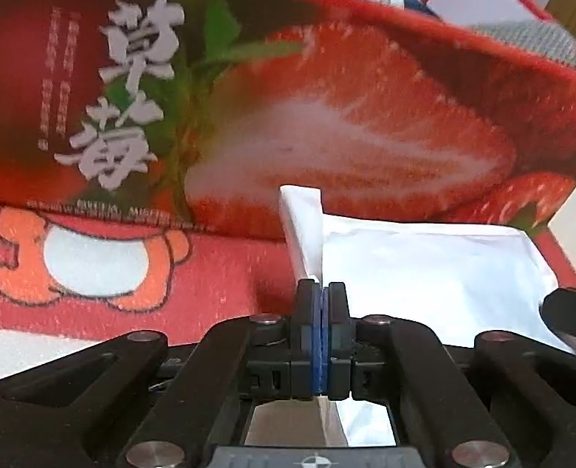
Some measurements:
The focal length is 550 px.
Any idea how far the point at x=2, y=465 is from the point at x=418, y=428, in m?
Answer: 0.06 m
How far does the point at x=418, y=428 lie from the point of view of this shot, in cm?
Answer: 7 cm
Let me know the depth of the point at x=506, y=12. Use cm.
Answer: 34 cm
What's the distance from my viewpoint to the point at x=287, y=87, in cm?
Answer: 20 cm
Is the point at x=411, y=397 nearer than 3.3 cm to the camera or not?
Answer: no
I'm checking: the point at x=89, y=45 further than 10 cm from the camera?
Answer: yes
